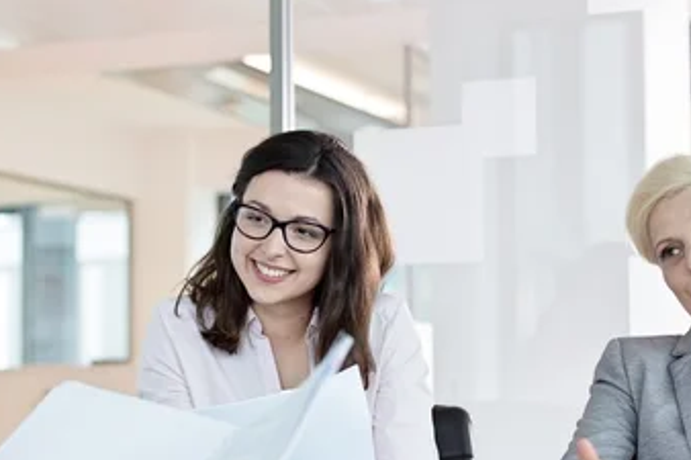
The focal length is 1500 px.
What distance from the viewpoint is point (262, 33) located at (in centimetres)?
569

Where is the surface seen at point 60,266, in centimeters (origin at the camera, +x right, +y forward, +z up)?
(-258, 1358, -33)

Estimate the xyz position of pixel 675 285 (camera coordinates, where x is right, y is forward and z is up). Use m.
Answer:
(0.58, 2.65, -0.10)

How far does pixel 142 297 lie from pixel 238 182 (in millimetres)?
10599

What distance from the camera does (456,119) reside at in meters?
4.26

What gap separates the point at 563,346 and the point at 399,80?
2.97 feet

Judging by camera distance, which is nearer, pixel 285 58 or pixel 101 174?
pixel 285 58

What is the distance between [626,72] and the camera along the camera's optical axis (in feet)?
13.4

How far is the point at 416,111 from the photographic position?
4.30 metres

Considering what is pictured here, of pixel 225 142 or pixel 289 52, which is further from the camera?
pixel 225 142

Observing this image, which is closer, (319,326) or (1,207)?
(319,326)

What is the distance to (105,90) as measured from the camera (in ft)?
39.5

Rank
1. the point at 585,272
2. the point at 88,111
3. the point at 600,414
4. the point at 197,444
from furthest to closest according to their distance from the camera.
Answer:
the point at 88,111
the point at 585,272
the point at 600,414
the point at 197,444

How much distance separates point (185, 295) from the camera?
288cm

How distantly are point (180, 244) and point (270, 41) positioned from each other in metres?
8.86

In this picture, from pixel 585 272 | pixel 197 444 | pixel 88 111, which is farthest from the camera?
pixel 88 111

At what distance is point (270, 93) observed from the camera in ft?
15.0

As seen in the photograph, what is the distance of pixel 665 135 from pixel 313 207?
158 centimetres

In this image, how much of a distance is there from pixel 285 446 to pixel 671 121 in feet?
9.81

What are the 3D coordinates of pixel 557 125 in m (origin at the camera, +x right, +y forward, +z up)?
(0.58, 4.13, 0.28)

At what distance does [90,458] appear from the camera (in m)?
1.44

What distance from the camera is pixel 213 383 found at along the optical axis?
2711mm

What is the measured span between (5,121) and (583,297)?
30.1ft
